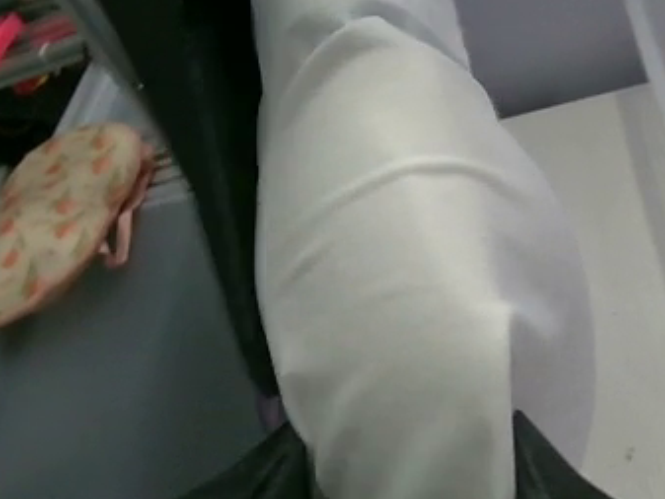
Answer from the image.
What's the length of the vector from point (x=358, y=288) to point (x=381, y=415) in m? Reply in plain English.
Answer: Measured in 3D, the distance from point (x=358, y=288) to point (x=381, y=415) is 0.020 m.
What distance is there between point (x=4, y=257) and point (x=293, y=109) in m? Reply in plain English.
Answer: The distance from point (x=4, y=257) to point (x=293, y=109) is 0.752 m.
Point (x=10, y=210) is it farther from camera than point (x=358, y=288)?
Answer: Yes.
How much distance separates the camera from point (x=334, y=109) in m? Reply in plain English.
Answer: From the viewpoint of this photo, point (x=334, y=109) is 0.138 m away.
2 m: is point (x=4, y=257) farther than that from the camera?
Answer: No.
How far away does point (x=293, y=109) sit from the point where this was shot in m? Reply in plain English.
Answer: The photo places point (x=293, y=109) at a depth of 0.144 m.
